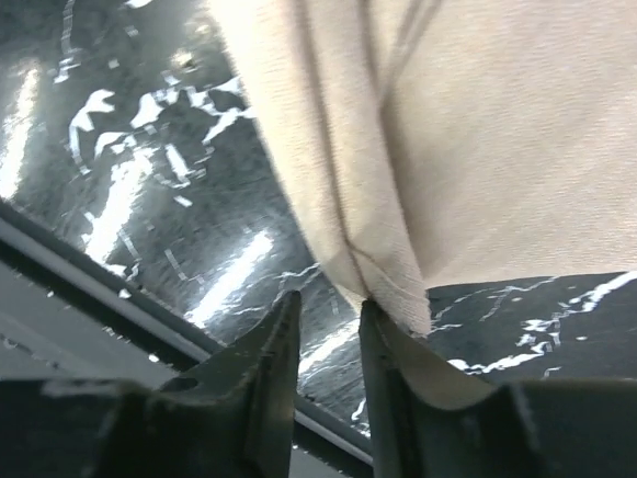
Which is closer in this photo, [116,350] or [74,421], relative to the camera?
[74,421]

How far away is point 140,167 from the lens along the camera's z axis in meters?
0.167

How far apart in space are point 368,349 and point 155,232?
114 mm

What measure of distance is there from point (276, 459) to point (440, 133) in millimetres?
97

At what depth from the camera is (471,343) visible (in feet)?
0.584

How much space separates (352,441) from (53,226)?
0.631ft

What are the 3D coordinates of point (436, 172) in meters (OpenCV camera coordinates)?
(0.037, -0.021, 0.133)

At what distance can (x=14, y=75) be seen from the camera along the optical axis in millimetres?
158

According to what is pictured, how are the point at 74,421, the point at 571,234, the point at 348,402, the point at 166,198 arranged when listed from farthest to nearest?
the point at 348,402, the point at 166,198, the point at 571,234, the point at 74,421

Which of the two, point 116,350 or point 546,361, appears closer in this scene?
point 546,361

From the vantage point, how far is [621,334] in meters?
0.157

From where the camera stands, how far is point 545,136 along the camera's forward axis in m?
0.121

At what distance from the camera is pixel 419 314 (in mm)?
142

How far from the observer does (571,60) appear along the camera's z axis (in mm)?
110

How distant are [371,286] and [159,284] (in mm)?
113

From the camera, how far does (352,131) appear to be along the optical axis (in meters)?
0.119

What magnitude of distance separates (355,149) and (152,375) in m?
0.194

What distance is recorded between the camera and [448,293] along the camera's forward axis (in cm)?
16.6

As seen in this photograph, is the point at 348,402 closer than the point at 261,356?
No

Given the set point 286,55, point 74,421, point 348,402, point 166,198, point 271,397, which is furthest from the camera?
point 348,402

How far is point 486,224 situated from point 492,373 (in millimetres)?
83

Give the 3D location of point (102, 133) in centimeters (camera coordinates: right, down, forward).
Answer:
(-8.1, -3.9, 16.3)

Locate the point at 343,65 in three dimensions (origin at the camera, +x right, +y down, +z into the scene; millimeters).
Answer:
(7, -45, 113)
